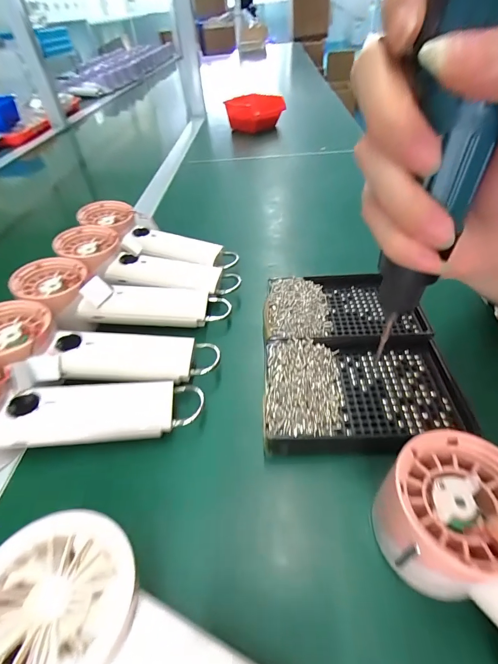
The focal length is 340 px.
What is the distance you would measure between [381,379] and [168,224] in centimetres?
72.7

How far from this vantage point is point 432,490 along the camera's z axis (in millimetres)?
166

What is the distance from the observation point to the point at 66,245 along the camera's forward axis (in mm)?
359

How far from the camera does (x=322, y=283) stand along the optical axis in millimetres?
341

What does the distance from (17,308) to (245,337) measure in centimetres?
20.1

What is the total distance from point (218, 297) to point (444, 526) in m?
0.258

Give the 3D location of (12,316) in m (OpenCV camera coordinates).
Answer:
(-0.197, -0.013, 0.281)

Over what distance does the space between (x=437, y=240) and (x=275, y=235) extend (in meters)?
0.326

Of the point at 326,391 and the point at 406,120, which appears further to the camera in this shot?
the point at 326,391

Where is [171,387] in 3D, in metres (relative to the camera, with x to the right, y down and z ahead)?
(-0.060, 0.042, 0.259)

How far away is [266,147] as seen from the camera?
0.907 m

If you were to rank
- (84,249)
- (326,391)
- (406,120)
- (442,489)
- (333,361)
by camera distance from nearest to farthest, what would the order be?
(406,120) → (442,489) → (326,391) → (333,361) → (84,249)

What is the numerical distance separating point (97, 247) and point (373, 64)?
12.55 inches

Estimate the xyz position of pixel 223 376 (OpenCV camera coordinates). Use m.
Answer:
(-0.023, 0.040, 0.302)

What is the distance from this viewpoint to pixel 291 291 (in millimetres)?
319

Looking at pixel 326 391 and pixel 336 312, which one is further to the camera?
pixel 336 312

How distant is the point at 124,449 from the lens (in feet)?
0.815

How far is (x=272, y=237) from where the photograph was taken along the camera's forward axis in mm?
447

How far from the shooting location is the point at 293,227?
479mm

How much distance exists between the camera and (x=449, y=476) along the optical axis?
6.68 inches

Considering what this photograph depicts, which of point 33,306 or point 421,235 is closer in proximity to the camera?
point 421,235

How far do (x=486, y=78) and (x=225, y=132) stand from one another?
3.498 ft

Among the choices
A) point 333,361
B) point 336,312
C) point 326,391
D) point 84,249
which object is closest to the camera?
point 326,391
